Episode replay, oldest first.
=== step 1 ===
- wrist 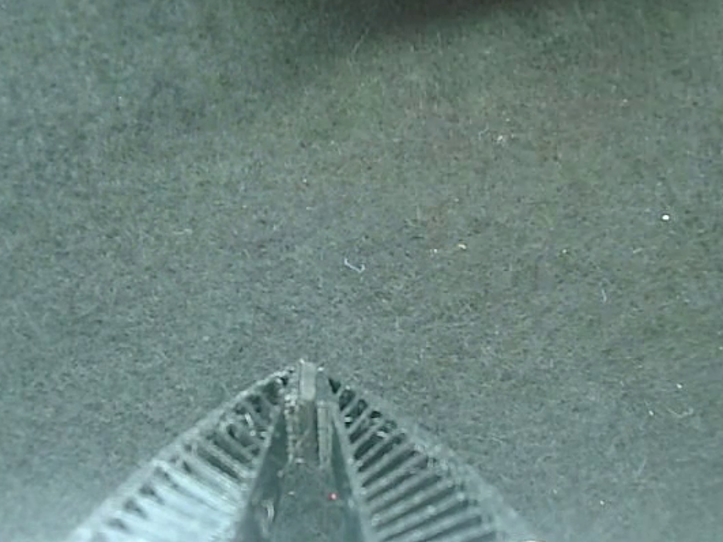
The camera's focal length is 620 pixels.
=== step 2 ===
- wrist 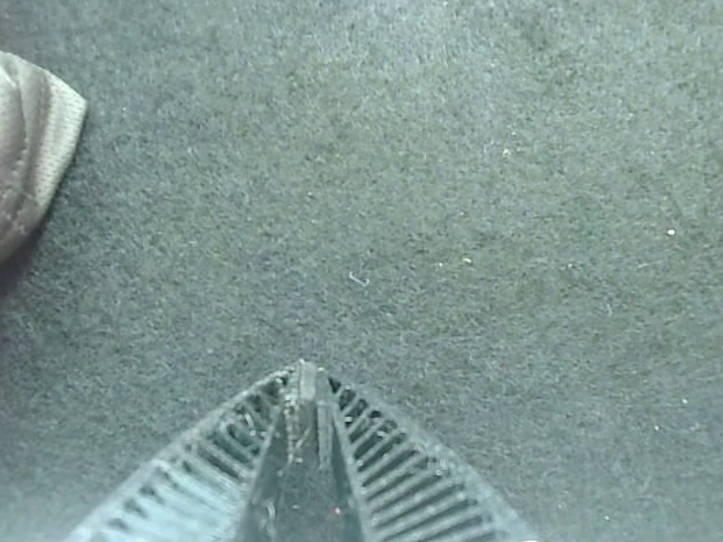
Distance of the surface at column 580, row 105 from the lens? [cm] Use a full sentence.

Seen from the camera, the surface at column 580, row 105 lies at a depth of 14.8 cm.

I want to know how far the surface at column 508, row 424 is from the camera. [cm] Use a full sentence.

In this image, the depth of the surface at column 508, row 424 is roughly 14.2 cm.

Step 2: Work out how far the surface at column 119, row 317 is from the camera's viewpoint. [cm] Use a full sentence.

The surface at column 119, row 317 appears at a camera distance of 14.7 cm.

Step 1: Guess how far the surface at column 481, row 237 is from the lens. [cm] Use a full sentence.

Seen from the camera, the surface at column 481, row 237 lies at a depth of 14.6 cm.

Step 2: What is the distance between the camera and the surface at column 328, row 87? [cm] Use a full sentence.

The z-distance from the camera to the surface at column 328, row 87 is 15.4 cm.

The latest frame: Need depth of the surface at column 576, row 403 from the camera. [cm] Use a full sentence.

The depth of the surface at column 576, row 403 is 14.3 cm.

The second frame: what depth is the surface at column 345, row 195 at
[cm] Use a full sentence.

The estimated depth of the surface at column 345, row 195 from the camera is 15.2 cm.

